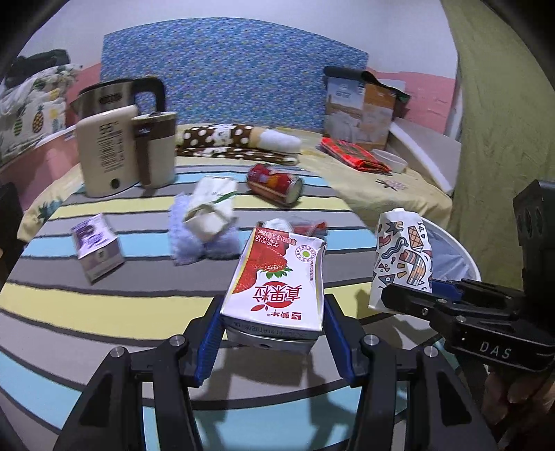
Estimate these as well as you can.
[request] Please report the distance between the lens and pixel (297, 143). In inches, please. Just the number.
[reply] 28.6
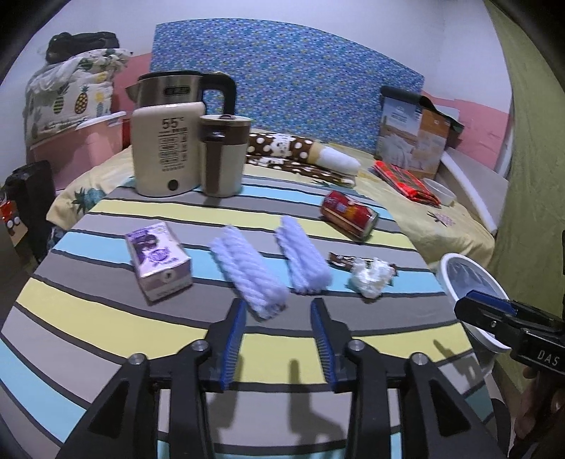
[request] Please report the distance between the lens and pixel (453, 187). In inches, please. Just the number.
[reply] 39.8
